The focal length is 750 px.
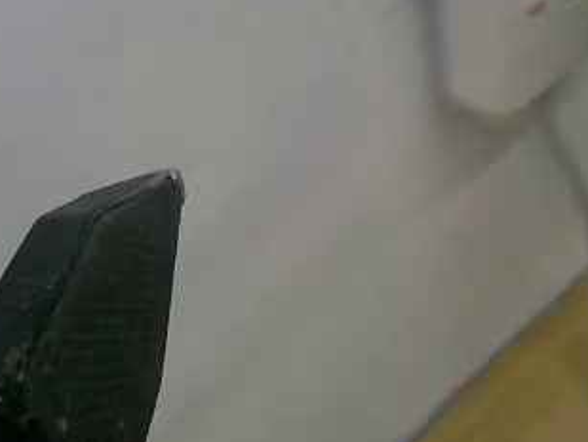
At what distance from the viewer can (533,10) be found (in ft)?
0.741

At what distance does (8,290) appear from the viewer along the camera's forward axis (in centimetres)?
7.5

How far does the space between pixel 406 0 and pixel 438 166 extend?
7.1cm

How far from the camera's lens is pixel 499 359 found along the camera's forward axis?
1.199ft

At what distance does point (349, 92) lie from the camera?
227mm

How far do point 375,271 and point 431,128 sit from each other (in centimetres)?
5.9

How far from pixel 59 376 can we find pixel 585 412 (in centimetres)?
31.5

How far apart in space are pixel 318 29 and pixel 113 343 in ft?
0.480

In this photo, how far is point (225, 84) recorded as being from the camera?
20.1 cm

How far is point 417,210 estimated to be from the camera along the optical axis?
27.7cm

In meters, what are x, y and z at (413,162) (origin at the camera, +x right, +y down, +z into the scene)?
(0.042, -0.020, 0.260)

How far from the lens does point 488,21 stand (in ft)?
0.731

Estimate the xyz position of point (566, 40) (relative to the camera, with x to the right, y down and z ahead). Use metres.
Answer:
(0.093, -0.061, 0.243)

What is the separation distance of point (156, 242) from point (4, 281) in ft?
0.078

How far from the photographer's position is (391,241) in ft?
0.909

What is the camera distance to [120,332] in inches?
3.26

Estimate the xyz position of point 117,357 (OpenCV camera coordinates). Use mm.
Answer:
(-18, 14, 81)
